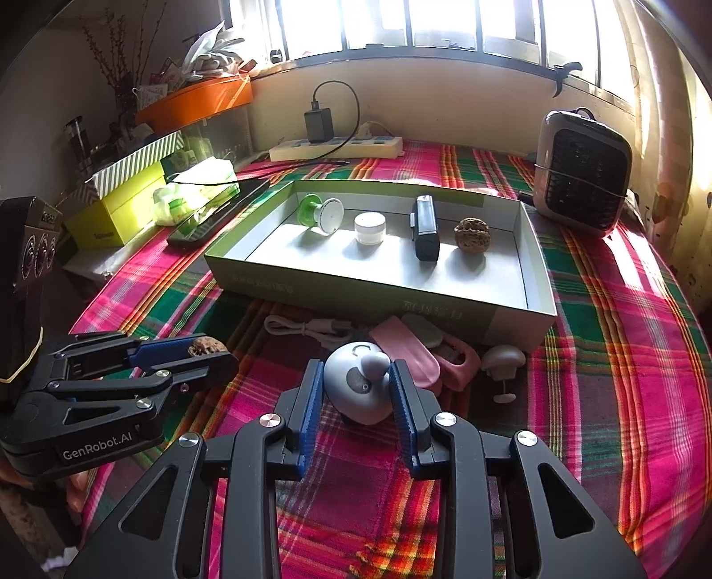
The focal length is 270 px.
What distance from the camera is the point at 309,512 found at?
9.6 cm

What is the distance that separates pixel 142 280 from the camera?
0.243 metres

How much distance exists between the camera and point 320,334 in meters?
0.162

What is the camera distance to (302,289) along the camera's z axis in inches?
6.69

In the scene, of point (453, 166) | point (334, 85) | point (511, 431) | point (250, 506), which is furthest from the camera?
point (334, 85)

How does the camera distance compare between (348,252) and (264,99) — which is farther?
(264,99)

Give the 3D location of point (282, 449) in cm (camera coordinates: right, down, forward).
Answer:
(-2.1, 4.4, 6.9)

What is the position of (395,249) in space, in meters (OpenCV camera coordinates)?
(0.035, -0.041, 0.223)

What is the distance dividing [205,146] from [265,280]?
0.460m

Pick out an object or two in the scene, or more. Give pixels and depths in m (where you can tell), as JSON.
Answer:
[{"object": "small white jar", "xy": [369, 227], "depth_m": 0.218}, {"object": "small heater", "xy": [578, 177]}, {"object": "pink case", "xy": [413, 356], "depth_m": 0.127}, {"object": "shallow cardboard box", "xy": [285, 285], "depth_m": 0.173}, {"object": "grey rounded gadget", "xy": [356, 387], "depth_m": 0.114}, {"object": "white cable", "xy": [302, 329]}]

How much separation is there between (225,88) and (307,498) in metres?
0.623

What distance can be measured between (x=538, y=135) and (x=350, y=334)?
559 mm

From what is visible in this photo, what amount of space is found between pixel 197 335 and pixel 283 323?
0.059 metres

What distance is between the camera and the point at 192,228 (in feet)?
1.067

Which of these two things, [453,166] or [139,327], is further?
[453,166]

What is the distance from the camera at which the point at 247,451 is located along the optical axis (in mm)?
63

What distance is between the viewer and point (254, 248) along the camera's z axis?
24.0 centimetres

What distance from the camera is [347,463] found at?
0.372 ft
